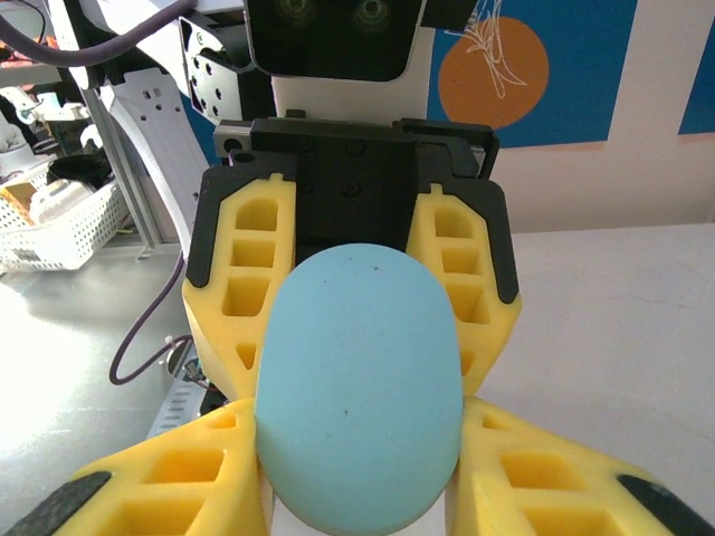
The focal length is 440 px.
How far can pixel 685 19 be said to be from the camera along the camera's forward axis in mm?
599

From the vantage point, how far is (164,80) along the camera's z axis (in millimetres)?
409

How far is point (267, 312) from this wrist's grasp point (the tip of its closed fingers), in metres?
0.034

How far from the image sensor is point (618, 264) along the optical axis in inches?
24.82

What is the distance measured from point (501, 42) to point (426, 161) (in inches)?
23.52

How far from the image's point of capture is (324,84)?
14.2 centimetres

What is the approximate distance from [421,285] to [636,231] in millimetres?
748

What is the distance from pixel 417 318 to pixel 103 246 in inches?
34.54

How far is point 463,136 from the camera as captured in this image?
15.4cm

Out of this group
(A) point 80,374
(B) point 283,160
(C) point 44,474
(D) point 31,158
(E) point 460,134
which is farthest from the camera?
(D) point 31,158

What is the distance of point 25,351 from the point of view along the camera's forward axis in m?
0.593

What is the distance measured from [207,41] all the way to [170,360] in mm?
420

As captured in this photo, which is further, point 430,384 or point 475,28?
point 475,28

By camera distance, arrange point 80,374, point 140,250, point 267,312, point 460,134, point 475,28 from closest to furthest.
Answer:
point 267,312 → point 460,134 → point 80,374 → point 475,28 → point 140,250

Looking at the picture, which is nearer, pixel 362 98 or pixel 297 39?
pixel 297 39

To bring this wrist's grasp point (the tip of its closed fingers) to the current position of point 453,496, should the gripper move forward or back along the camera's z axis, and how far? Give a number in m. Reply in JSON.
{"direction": "back", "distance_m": 0.018}

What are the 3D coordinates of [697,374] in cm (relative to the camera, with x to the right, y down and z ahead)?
(36.2, 11.4, 45.7)

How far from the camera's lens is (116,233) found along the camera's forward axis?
84.2 cm

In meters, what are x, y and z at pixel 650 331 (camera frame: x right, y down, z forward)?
(0.352, 0.077, 0.515)

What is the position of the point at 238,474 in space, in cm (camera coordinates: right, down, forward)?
(-1.7, 3.0, 6.3)

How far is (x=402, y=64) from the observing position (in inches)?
4.58

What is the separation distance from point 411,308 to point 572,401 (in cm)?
43.1

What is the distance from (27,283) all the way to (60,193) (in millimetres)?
165

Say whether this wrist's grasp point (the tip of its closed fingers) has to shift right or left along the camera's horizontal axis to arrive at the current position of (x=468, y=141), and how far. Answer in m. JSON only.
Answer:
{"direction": "right", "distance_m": 0.039}

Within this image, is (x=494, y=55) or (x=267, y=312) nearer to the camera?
(x=267, y=312)

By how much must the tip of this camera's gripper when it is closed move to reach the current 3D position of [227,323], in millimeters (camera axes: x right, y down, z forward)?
(-32, -21, 10)

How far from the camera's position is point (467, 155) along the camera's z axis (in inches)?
5.46
